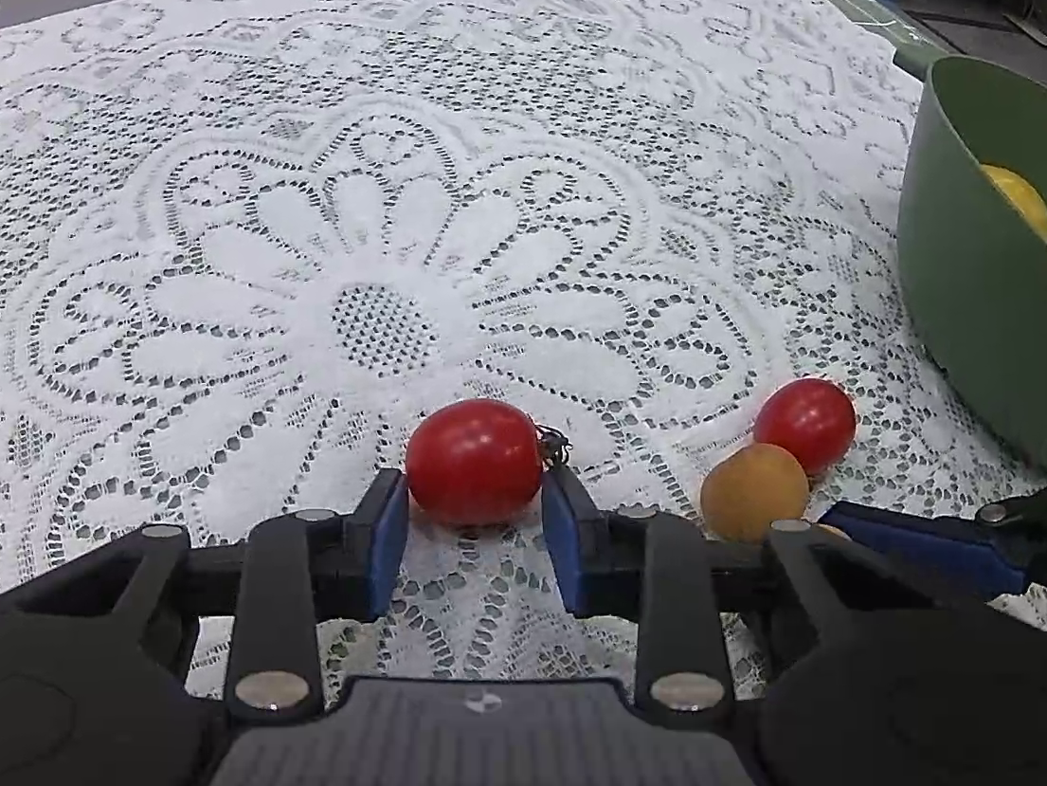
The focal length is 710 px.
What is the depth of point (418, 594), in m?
0.16
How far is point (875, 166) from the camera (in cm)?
31.4
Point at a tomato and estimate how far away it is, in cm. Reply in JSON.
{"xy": [475, 462], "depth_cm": 14.7}
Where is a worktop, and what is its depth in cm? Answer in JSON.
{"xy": [100, 252], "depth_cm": 21.7}
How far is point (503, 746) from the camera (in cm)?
5.3
